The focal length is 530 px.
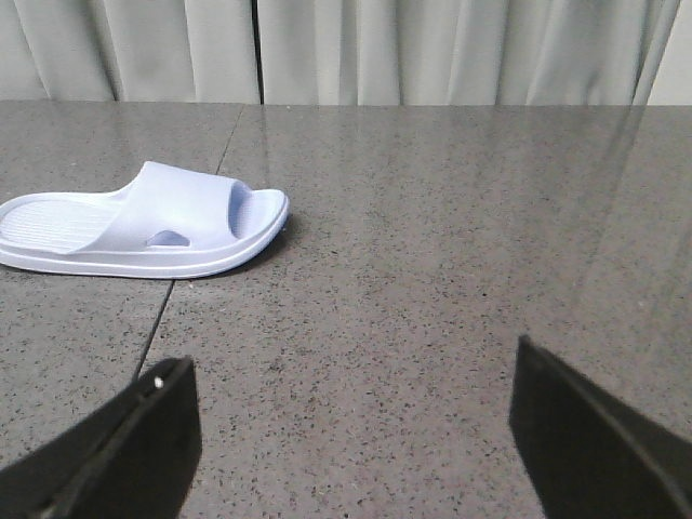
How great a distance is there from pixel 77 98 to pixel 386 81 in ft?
1.391

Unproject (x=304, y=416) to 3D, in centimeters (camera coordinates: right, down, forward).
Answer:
(-2.2, 9.8, 30.9)

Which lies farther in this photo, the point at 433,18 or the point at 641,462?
the point at 433,18

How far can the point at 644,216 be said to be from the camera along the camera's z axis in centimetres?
50.3

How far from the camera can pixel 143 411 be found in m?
0.090

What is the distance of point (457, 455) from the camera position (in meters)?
0.290

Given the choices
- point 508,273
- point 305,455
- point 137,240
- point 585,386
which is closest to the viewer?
point 585,386

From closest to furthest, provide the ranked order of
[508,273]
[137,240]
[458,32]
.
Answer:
[137,240] → [508,273] → [458,32]

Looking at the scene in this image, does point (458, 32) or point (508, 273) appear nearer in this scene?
point (508, 273)

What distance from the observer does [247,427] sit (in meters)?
0.303

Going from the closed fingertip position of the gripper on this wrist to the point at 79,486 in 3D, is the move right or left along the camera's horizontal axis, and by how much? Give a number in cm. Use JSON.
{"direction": "left", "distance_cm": 3.7}

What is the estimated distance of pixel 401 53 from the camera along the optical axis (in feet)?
2.356

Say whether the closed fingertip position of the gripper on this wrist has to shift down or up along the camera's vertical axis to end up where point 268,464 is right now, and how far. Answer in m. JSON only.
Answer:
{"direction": "down", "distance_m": 0.083}

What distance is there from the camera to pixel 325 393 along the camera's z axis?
32.4cm

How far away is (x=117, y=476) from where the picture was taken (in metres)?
0.081

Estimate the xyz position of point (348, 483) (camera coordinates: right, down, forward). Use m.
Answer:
(0.003, 0.122, 0.276)

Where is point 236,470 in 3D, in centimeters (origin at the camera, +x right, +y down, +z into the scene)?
(-5.6, 11.7, 28.1)

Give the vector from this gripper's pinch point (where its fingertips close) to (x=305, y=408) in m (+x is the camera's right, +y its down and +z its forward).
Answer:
(-0.025, 0.063, 0.197)

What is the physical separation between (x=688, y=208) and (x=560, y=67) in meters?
0.294

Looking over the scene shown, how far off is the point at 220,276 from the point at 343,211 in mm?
140

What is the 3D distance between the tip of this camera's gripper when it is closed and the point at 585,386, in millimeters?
46

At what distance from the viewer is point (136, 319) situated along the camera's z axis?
1.231 ft

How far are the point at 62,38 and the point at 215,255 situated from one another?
469 mm

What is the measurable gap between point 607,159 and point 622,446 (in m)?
0.605

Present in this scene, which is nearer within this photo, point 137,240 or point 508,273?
point 137,240

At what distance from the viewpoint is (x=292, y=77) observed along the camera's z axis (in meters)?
0.725

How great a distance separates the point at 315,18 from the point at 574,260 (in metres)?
0.453
